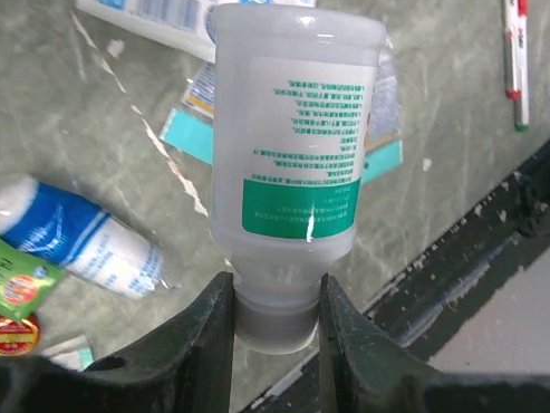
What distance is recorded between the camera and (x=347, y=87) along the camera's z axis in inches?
4.11

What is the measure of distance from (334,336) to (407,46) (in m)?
0.274

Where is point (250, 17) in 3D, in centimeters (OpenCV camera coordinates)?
(-0.5, -4.2, 10.0)

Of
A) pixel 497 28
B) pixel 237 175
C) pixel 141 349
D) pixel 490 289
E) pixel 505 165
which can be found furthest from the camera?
pixel 490 289

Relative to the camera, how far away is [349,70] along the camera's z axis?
103 millimetres

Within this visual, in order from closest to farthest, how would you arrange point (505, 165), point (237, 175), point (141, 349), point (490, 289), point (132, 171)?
point (141, 349)
point (237, 175)
point (132, 171)
point (505, 165)
point (490, 289)

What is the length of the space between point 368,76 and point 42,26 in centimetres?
17.6

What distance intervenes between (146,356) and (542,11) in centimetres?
43.6

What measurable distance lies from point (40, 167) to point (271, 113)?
16.9cm

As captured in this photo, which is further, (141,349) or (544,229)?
(544,229)

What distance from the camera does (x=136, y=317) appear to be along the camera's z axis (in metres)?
0.272

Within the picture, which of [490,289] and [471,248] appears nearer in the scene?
[471,248]

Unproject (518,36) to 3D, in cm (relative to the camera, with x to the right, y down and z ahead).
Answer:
(19.9, -13.9, 35.1)

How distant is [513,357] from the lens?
503 millimetres

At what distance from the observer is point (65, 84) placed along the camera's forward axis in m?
0.223

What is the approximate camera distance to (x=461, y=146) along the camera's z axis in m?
0.367

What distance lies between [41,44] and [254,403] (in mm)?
277

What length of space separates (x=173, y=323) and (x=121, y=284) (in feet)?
0.482

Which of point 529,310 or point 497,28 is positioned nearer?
point 497,28

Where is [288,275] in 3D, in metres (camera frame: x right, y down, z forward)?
(0.004, 0.019, 0.121)

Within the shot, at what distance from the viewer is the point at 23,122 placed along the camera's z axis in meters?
0.219

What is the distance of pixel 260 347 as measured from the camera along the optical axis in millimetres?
134

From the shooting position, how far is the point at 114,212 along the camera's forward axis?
0.817ft
